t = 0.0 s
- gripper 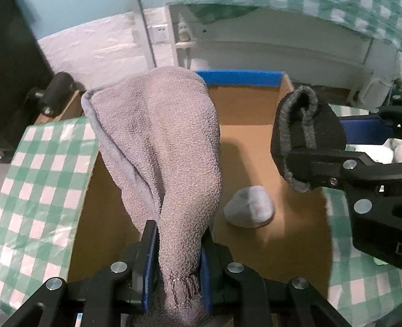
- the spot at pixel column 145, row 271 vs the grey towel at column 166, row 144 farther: The grey towel at column 166, row 144.
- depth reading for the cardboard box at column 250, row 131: 35.1 cm.
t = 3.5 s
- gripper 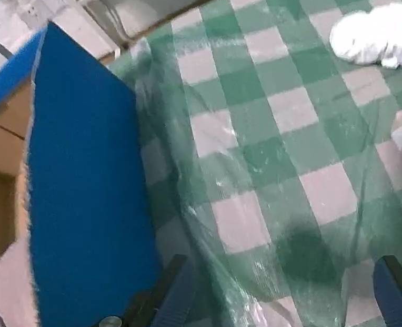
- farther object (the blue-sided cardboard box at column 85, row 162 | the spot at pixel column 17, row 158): The spot at pixel column 17, row 158.
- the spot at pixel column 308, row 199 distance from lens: 19.1 cm.
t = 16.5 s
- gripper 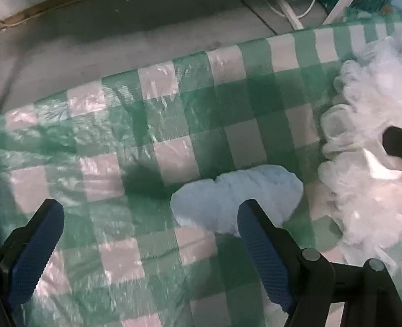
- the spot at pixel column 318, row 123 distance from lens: 22.1 cm.
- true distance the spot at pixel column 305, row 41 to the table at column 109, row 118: 19.5 cm.
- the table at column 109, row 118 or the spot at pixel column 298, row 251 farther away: The table at column 109, row 118.
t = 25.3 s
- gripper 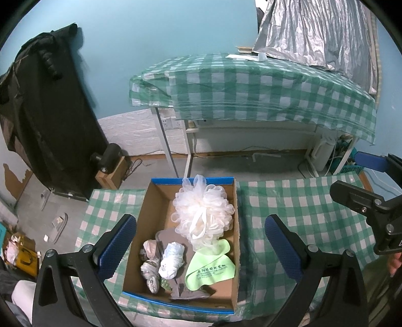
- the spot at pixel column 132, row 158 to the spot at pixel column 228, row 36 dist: 109.1 cm.
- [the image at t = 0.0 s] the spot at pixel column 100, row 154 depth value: 21.5 cm.
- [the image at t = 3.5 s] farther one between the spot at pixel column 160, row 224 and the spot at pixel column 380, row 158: The spot at pixel column 160, row 224.
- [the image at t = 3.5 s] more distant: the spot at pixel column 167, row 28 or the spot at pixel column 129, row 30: The spot at pixel column 129, row 30.
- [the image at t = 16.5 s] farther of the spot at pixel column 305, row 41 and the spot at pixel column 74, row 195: The spot at pixel column 305, row 41.
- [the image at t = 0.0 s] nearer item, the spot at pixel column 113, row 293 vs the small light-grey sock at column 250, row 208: The spot at pixel column 113, row 293.
